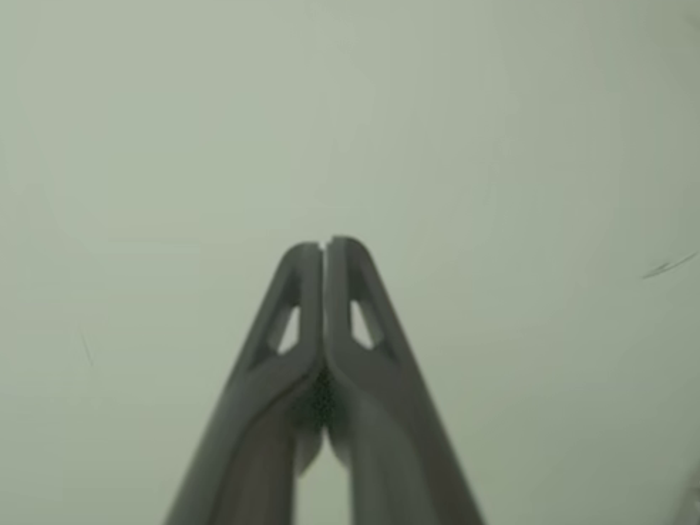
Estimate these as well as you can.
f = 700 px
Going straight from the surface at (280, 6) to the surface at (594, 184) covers 378 mm.
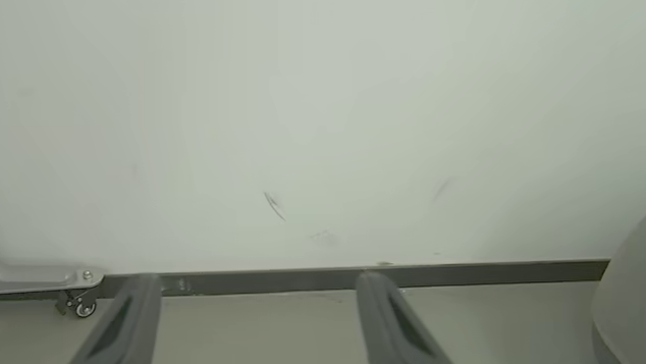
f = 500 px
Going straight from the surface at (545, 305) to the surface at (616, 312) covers 269 mm.
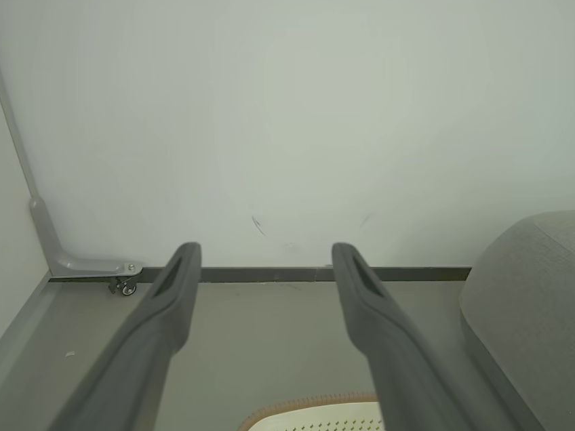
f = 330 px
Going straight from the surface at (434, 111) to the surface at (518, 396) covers 569 mm.
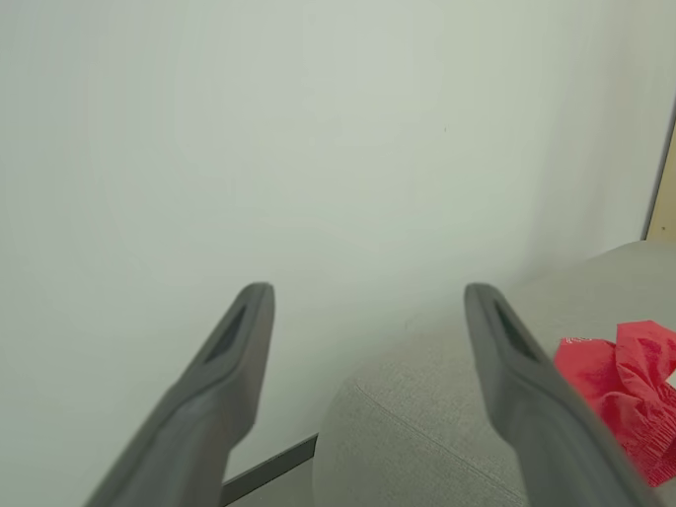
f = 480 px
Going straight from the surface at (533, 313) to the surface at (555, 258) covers 693 mm.
